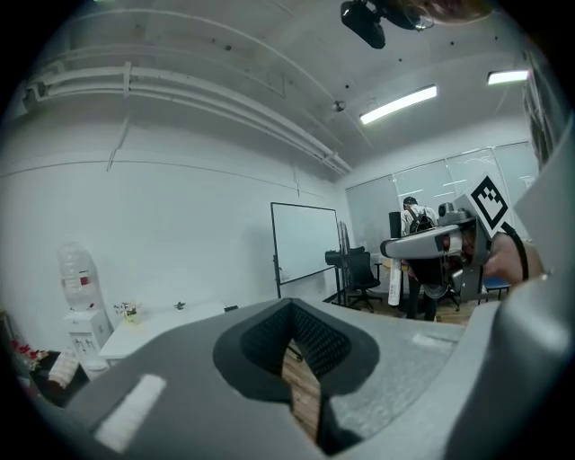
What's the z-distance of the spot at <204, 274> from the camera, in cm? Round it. 112
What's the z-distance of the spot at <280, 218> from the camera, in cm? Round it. 145
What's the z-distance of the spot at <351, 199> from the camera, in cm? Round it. 275
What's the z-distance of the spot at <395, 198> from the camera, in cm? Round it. 211
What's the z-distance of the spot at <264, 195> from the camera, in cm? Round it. 172
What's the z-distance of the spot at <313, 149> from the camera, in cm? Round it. 194
